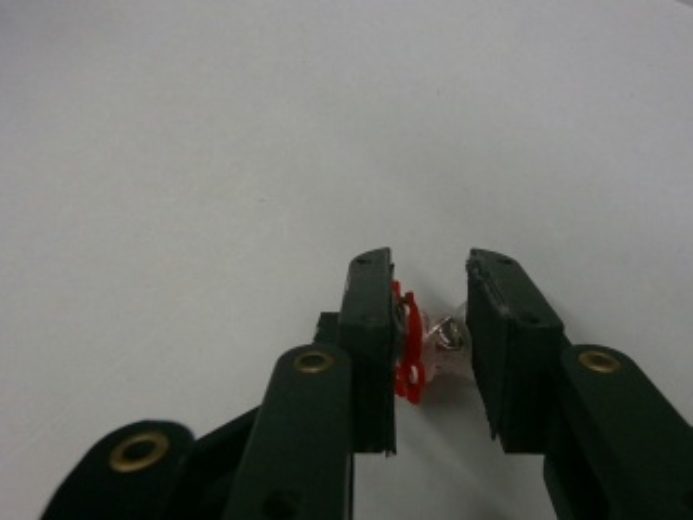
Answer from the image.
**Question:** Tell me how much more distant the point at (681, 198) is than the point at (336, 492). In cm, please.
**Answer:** Around 7.0 cm

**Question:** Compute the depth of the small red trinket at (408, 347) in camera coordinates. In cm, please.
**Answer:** Around 9.0 cm

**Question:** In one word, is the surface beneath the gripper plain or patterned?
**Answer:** Plain

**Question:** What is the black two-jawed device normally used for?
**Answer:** Gripping and picking up objects

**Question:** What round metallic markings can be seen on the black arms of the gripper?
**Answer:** Brass-coloured rings

